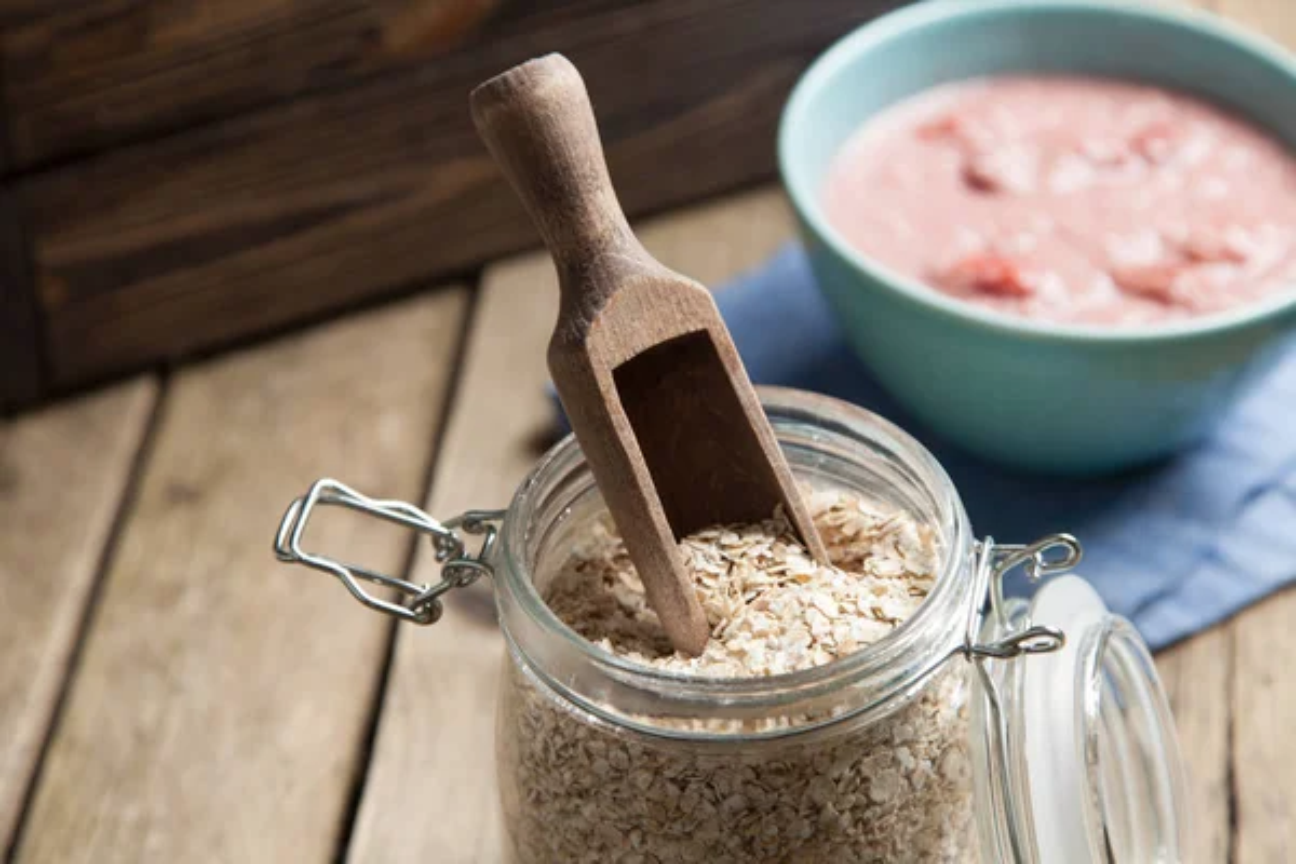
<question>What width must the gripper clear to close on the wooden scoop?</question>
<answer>Probably around 3.5 centimetres.</answer>
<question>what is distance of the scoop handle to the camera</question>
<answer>Close to 51.9 centimetres.</answer>
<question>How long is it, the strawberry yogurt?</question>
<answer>I'd guess 13.7 centimetres.</answer>
